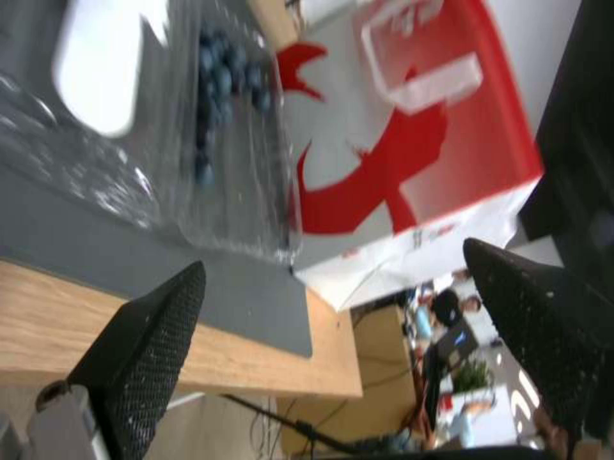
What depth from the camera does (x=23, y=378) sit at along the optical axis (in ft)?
0.40

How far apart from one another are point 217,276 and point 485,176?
281 millimetres

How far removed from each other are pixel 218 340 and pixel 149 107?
133 mm

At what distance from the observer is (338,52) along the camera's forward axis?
0.43 m

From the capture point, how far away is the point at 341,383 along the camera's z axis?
18.85 inches

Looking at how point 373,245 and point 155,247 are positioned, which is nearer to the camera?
point 155,247

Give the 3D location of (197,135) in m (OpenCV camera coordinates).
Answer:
(-0.087, -0.061, 0.253)

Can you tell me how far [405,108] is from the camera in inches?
12.80

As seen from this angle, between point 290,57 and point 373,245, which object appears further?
point 290,57

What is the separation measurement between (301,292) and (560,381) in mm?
330

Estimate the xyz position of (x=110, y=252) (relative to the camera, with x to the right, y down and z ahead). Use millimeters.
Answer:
(-103, 7, 163)

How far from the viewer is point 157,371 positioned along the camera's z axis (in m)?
0.09

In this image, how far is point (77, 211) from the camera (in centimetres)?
15.2

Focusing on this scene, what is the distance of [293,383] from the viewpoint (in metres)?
0.33

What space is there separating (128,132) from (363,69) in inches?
12.01

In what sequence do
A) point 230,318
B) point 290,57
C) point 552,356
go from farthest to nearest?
point 290,57 > point 230,318 > point 552,356

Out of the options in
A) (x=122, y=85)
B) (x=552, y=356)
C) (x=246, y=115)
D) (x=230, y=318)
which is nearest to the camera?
(x=552, y=356)

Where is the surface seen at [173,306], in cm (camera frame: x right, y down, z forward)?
(-4.0, 1.7, 9.6)

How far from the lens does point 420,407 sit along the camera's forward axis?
1497 mm

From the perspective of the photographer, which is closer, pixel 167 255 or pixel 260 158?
pixel 167 255

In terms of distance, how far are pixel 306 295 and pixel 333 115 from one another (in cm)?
18.3

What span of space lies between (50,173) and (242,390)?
0.558 feet

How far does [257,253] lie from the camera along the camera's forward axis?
0.31m
